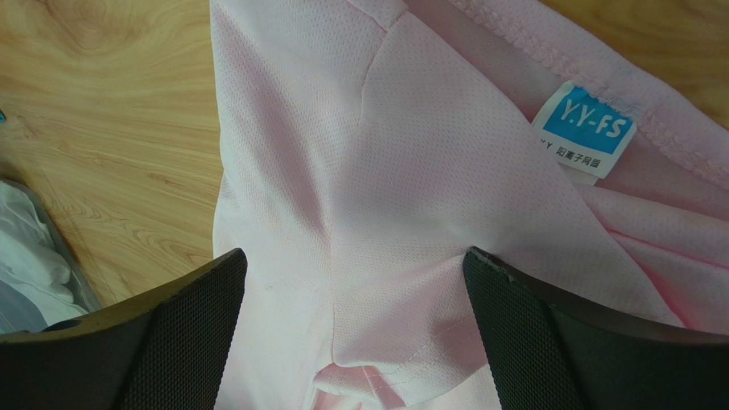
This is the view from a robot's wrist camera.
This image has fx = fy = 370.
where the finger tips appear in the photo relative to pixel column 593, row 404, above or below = above
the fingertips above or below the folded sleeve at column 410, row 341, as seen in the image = above
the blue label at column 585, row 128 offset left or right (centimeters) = right by 6.6
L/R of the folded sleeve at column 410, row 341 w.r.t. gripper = right
